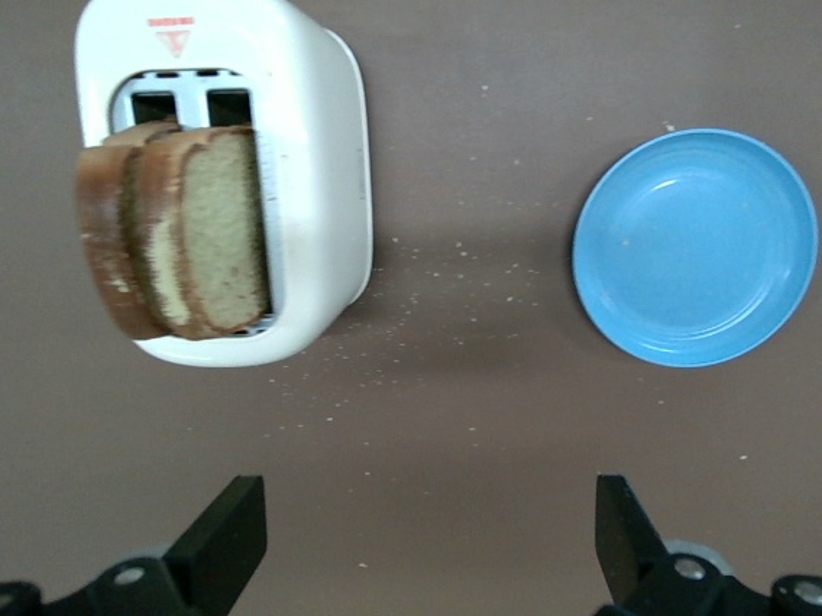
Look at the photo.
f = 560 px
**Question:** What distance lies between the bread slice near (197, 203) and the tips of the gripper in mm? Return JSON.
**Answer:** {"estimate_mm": 180}

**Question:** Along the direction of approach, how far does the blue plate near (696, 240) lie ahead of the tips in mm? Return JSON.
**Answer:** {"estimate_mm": 317}

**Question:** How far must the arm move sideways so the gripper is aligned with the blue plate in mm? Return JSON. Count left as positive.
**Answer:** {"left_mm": -203}

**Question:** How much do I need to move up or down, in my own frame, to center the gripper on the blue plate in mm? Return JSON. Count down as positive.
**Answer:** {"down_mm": -64}

